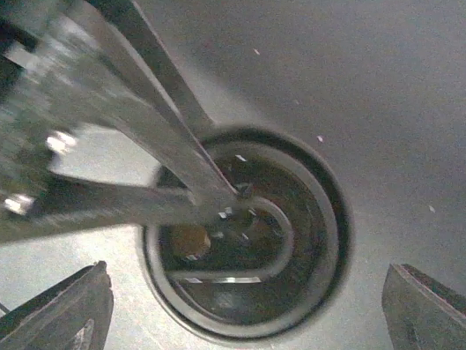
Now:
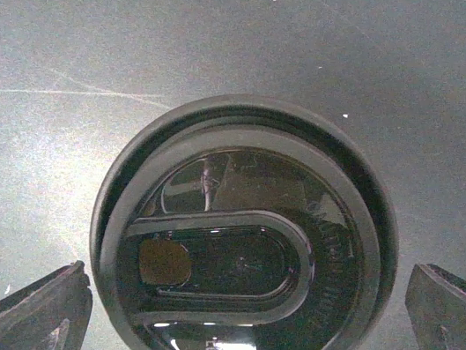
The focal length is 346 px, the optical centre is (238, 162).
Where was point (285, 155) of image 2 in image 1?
moved
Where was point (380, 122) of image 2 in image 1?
[350, 144]
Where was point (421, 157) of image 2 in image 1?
[388, 170]
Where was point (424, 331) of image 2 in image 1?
on the gripper
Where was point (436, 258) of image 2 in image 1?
[411, 257]
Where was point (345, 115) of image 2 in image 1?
[322, 139]
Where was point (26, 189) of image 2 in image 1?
hidden
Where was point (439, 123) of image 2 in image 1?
[399, 142]
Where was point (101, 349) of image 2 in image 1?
out of view
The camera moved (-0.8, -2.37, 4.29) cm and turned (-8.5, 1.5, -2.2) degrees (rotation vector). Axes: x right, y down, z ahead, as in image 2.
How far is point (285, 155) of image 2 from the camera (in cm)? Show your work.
Match in image 1: it moved, so can't triangulate
Estimated depth ≈ 8.5 cm
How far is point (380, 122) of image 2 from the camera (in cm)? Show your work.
Match in image 1: (350, 144)
Lens distortion: small
Corrected for the turn = (350, 144) rotated by (8.5, -1.5, 2.2) degrees = (344, 96)
Parallax in x = 344 − 380 = -36 px
Pixels from centre = 344 − 238 = 106 px
Depth = (focal length × move right − pixels from centre × move ahead) ÷ parallax = (346 × (-0.8) − 106 × 4.29) ÷ (-36) = (-276.8 − 454.74) ÷ (-36) = -731.54 ÷ (-36) = 20.3 cm
